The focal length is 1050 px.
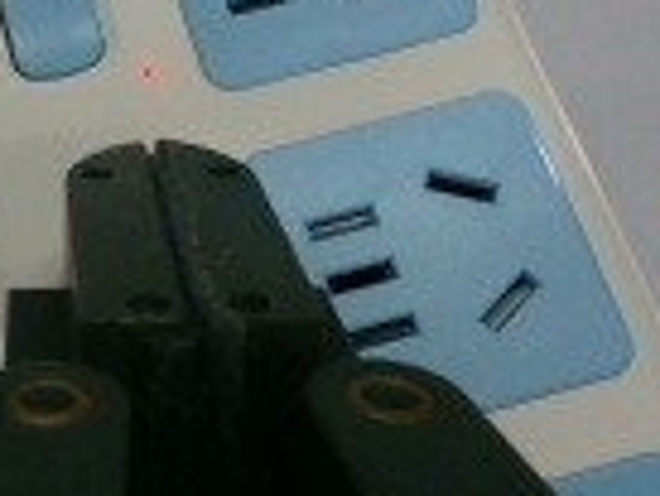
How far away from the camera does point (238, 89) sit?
0.122 meters

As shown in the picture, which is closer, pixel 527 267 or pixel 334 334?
pixel 334 334

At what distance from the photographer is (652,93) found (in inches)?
6.56

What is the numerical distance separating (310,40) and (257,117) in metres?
0.012

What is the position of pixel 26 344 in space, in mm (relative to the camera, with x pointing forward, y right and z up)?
(81, -24, -8)

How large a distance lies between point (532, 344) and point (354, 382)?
0.158 feet

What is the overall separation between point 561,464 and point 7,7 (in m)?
0.080

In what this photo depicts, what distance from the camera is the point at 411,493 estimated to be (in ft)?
0.212

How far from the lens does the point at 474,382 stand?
11.7 cm

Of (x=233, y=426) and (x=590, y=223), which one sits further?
(x=590, y=223)

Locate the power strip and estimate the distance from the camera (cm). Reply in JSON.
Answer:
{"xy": [252, 40], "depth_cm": 12.4}

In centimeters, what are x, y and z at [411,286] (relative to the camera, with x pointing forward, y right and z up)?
(11.9, 0.8, -0.4)

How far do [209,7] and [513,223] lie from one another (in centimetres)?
4.2

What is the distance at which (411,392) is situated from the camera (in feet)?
0.247

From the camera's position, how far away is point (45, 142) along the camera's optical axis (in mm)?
118

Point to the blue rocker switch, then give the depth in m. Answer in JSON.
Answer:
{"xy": [45, 12], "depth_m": 0.122}

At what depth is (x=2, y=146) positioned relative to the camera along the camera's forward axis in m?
0.117

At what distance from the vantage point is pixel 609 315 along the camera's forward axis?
0.122m
